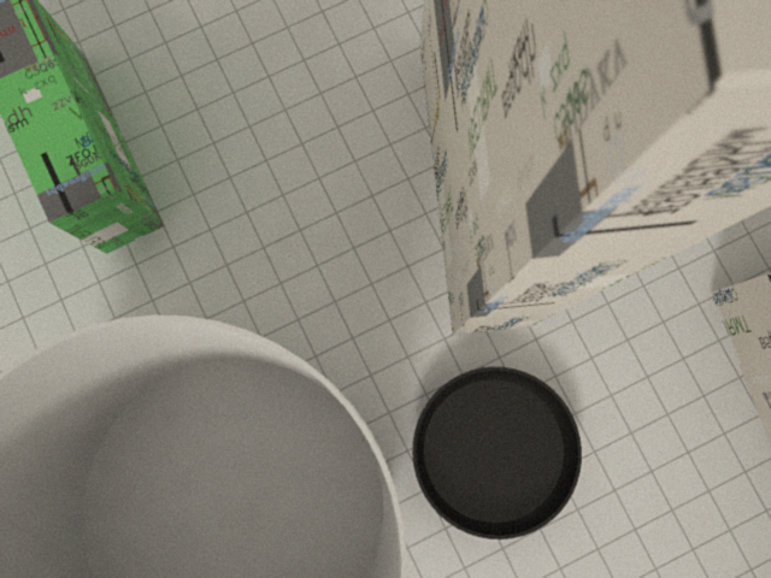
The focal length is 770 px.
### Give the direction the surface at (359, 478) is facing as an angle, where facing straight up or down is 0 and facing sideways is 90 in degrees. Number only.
0

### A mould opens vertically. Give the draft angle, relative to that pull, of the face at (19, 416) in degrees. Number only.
2

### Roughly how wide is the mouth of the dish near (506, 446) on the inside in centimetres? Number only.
5

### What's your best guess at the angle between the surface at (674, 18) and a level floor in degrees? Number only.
90

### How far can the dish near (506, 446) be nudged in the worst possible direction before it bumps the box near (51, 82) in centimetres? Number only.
10

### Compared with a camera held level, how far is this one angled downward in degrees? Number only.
82

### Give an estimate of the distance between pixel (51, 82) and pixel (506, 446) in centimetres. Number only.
17

